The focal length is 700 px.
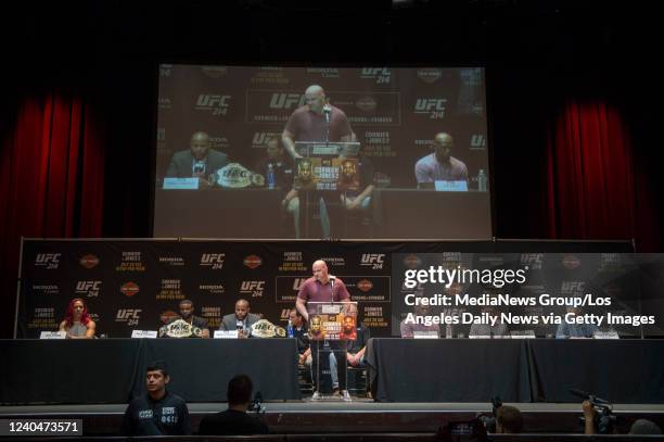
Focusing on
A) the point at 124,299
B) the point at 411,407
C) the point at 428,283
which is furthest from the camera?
the point at 124,299

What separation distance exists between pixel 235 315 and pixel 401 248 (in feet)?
8.12

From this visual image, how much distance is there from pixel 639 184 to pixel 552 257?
368 centimetres

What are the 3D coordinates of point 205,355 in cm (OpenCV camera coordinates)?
(-112, 119, 619)

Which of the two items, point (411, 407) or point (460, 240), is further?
point (460, 240)

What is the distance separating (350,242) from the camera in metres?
9.12

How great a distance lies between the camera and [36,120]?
970 cm

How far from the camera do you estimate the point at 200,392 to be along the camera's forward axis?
20.1 feet

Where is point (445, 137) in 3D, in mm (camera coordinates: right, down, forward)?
(1561, -1150, 9609)

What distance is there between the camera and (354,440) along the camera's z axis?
209 cm

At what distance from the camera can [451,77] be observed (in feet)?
31.9

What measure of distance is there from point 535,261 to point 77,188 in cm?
628

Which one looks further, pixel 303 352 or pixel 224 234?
pixel 224 234

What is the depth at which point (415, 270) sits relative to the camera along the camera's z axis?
6844 millimetres

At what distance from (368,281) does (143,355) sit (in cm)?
365

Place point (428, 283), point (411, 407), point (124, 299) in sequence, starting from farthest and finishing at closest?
point (124, 299) → point (428, 283) → point (411, 407)

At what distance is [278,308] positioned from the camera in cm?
905

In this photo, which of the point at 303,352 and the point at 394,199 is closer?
the point at 303,352

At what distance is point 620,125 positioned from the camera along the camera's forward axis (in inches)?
399

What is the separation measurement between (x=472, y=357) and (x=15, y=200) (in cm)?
658

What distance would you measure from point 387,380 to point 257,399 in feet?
7.04

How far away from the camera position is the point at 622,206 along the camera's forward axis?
9867 mm

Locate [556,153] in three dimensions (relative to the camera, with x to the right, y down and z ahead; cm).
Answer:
(323, -97, 1006)
